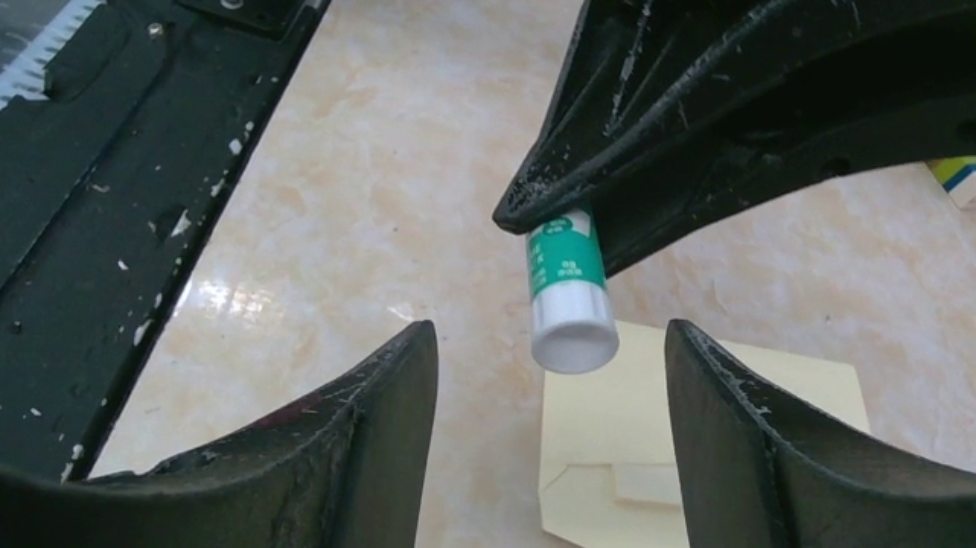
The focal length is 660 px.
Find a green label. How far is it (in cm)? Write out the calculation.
Location: (562, 239)
Edge pixels: (529, 256), (598, 247)
Apparent size = sqrt((598 - 529)^2 + (256 - 247)^2) = 70 px
Physical size: about 1.7 cm
Depth = focal length * physical size / apparent size = 660 * 1.7 / 70 = 16.0 cm
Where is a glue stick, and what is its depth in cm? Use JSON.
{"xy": [576, 335], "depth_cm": 14.6}
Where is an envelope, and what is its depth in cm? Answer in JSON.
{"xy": [608, 468], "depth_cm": 35.0}
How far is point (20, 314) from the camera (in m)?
0.297
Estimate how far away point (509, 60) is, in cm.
51.7
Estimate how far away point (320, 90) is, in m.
0.434
